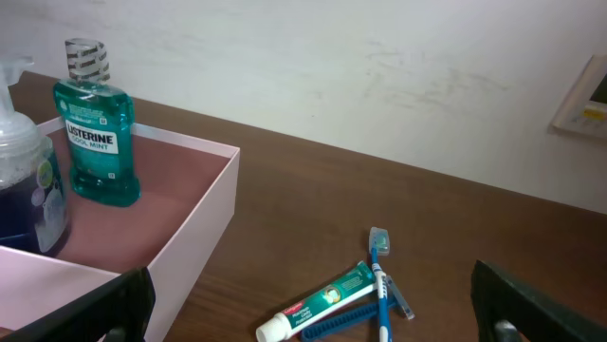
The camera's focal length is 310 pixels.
Question: In a horizontally flipped print of this photo, which half, left or right, should you tell a friend to check for the teal bottle at pixel column 93, row 104?
Answer: right

Question: If the image is given a quarter turn counterclockwise, would the toothpaste tube end up above or below the teal bottle at pixel column 93, row 104?
Answer: above

Question: Scanning upward from the bottom edge of the image, which of the teal bottle at pixel column 93, row 104 or the toothpaste tube do you hit first?
Answer: the toothpaste tube

